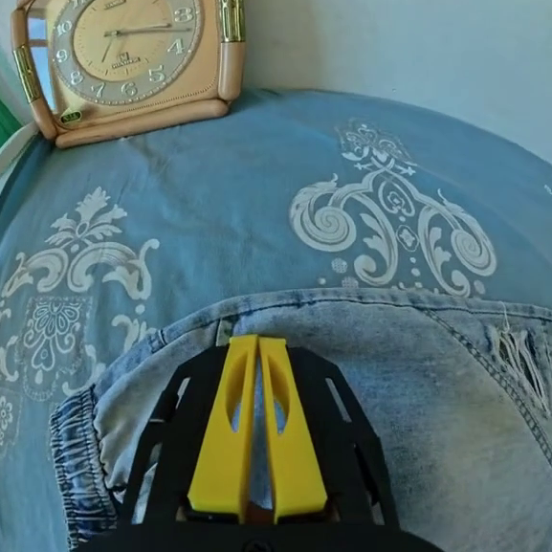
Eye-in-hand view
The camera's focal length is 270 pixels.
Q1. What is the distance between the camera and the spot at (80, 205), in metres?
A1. 0.366 metres

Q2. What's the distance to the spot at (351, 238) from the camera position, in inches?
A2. 12.4 inches

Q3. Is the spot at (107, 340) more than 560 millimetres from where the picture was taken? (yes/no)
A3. no

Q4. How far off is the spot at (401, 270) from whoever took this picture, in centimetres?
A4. 29.6 centimetres

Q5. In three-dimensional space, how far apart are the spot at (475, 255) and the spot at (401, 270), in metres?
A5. 0.128 metres

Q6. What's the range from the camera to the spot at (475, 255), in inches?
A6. 12.3 inches

